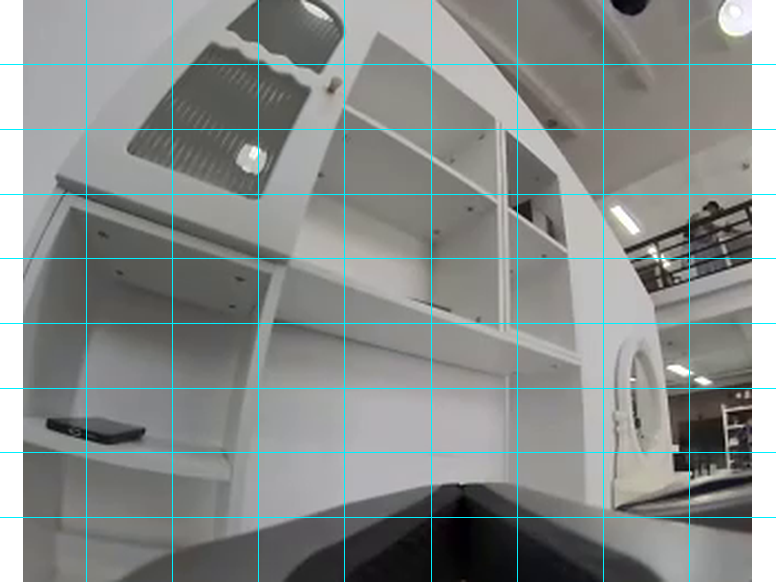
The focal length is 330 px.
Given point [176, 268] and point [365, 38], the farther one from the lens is point [365, 38].
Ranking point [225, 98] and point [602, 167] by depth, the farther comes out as point [602, 167].
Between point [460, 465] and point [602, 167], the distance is 532.9 centimeters.
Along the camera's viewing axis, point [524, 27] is 337.2 centimeters out.
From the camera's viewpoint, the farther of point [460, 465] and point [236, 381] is point [460, 465].
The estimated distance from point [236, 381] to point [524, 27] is 482.7 centimeters.
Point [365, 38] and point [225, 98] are 35.7 centimeters apart.
